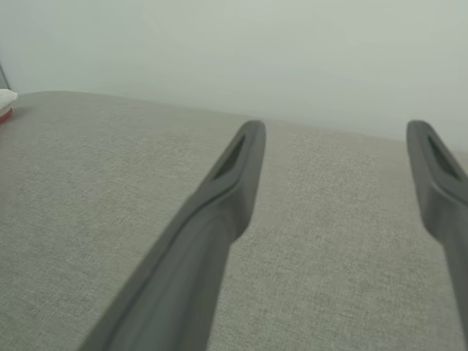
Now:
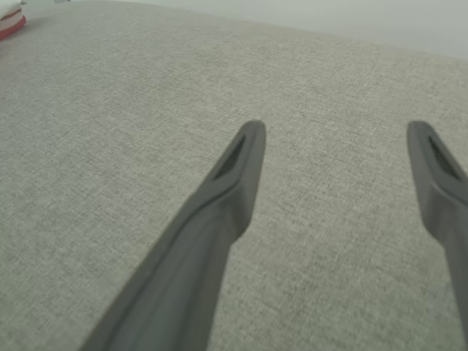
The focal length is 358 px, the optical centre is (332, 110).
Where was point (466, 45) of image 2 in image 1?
[349, 120]
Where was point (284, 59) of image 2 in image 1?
[228, 136]
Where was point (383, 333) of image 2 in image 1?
[288, 256]
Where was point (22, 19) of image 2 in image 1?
[10, 110]
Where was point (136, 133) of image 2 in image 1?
[141, 186]
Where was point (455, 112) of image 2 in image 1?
[329, 162]
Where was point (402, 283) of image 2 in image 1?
[297, 238]
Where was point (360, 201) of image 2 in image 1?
[277, 208]
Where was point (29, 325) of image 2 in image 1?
[109, 280]
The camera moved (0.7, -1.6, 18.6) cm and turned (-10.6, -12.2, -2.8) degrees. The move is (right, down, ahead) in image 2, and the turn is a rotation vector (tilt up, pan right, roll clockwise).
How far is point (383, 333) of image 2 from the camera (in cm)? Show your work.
Match in image 1: (288, 256)
Lens distortion: small
Corrected for the turn = (288, 256) rotated by (10.6, 12.2, 2.8) degrees = (360, 182)
Disparity in y = 182 - 333 = -151 px
Pixels from centre = 182 - 110 = 72 px
Depth = (focal length × move down - pixels from centre × move ahead) / disparity = (358 × (-1.6) - 72 × 18.6) / (-151) = (-572.8 - 1339.2) / (-151) = -1912 / (-151) = 12.7 cm
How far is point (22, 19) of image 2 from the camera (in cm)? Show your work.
Match in image 1: (10, 110)
Lens distortion: too large to triangulate
Depth by eye ≈ 40.3 cm
